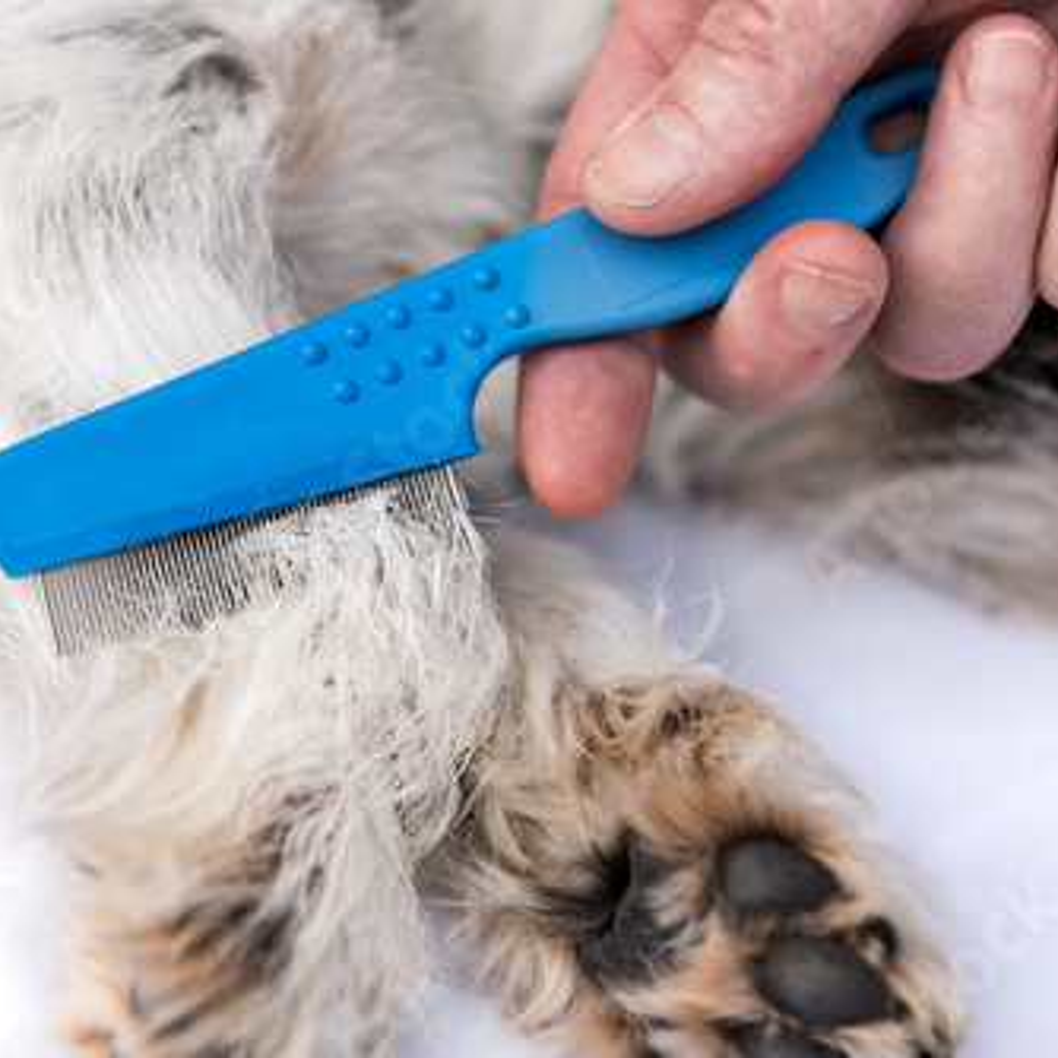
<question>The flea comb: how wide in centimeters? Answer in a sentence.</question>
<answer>The real-world width of the flea comb is close to 2.8cm.</answer>
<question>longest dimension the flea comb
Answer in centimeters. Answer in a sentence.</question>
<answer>The overall length of the flea comb works out to 12.8cm.</answer>
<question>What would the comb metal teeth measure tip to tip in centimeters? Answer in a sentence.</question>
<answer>The object referred to as the comb metal teeth is roughly 5.4cm long.</answer>
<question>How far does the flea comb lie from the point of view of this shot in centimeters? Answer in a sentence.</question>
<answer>Along the camera's viewing axis, the flea comb is 20.4cm out.</answer>
